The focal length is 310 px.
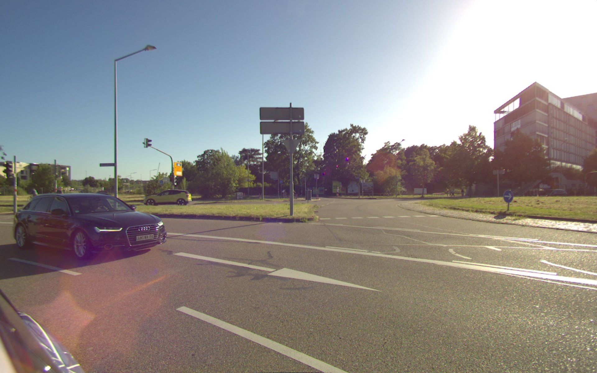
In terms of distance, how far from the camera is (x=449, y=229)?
32.8ft

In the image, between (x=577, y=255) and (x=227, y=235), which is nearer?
(x=577, y=255)

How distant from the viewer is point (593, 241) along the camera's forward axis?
758 cm

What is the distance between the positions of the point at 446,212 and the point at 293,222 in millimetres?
7985

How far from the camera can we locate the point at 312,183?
7260cm

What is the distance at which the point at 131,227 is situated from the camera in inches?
310

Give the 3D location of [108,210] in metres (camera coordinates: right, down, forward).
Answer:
(-5.04, 0.67, 8.46)

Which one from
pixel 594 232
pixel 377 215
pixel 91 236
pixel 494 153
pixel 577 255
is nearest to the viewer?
pixel 577 255

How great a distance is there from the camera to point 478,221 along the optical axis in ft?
39.3

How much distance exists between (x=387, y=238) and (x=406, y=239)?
18.9 inches

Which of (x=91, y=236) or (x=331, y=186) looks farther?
(x=331, y=186)

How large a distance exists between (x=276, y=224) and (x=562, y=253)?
863 cm

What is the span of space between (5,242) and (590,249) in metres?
14.5

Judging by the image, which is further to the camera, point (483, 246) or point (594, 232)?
point (594, 232)

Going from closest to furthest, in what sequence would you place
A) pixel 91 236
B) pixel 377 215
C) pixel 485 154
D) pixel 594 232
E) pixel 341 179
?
pixel 91 236 < pixel 594 232 < pixel 377 215 < pixel 485 154 < pixel 341 179

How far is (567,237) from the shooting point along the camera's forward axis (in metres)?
7.98

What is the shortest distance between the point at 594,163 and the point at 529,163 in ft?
87.0

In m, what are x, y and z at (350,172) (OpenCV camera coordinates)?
(12.80, -2.83, 69.53)

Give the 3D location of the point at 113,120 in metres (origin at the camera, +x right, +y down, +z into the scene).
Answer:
(-11.55, -4.02, 19.87)

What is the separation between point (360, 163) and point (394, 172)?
9.76 meters

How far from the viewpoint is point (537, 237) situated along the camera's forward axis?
7.97 metres

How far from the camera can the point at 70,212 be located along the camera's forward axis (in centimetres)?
886

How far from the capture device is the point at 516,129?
57.9 metres
